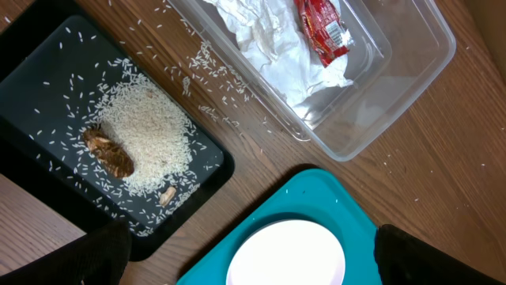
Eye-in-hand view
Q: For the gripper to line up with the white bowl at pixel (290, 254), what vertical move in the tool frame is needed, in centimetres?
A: down: 25.3
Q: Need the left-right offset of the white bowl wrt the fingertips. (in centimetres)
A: right: 5.5
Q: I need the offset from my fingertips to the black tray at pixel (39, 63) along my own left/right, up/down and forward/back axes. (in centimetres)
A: left: 23.8, up: 2.8, forward: 22.0
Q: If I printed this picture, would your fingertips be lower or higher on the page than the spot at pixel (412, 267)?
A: higher
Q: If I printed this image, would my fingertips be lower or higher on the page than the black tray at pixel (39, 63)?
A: lower
